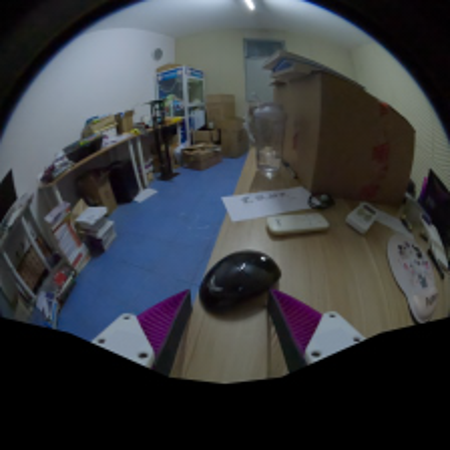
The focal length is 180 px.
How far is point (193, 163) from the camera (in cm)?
255.1
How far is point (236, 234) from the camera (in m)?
0.299
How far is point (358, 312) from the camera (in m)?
0.159
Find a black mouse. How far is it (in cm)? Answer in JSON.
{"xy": [238, 278], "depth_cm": 18.8}
